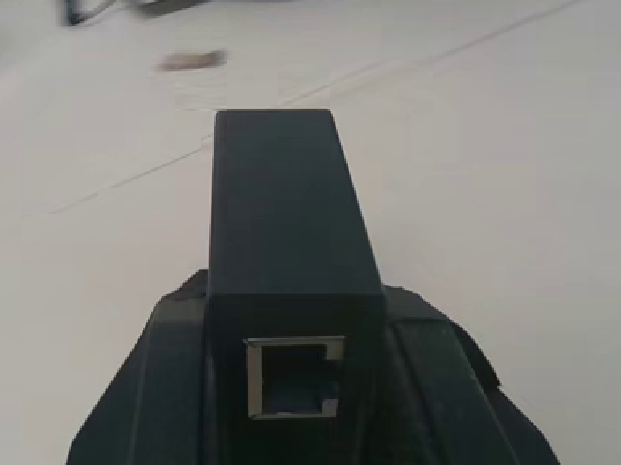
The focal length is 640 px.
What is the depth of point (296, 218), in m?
0.080
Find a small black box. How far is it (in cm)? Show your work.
Position in the image: (296, 295)
Opposite edges: (211, 336), (382, 336)
Apparent size = 382 - 211 = 171 px
Real size ≈ 1.9 cm
Distance from the camera = focal length * real size / apparent size = 640 * 1.9 / 171 = 7.1 cm
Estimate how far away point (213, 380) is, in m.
0.072
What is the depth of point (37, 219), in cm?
20.9
